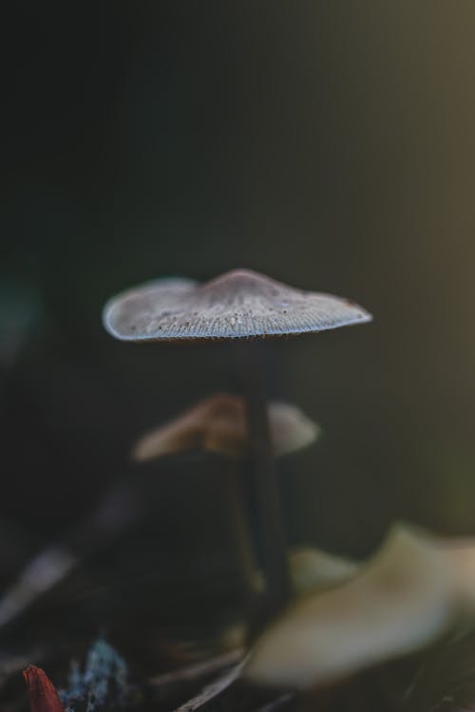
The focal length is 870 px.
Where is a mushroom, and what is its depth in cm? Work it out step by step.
Position in the image: (235, 321)
Endpoints: (209, 281), (286, 600)
Size in the image = √((286 − 209)² + (600 − 281)²) = 328 px
Real size ≈ 3.9 cm
Distance from the camera = focal length × real size ÷ size in the image = 870 × 3.9 ÷ 328 = 10.3 cm
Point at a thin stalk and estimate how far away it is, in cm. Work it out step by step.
Position in the image: (264, 482)
Endpoints: (249, 342), (279, 609)
Size in the image = √((279 − 249)² + (609 − 342)²) = 269 px
Real size ≈ 3.4 cm
Distance from the camera = focal length × real size ÷ size in the image = 870 × 3.4 ÷ 269 = 11.0 cm
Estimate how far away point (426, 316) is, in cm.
14.4
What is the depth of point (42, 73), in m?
0.14
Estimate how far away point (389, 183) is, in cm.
14.2
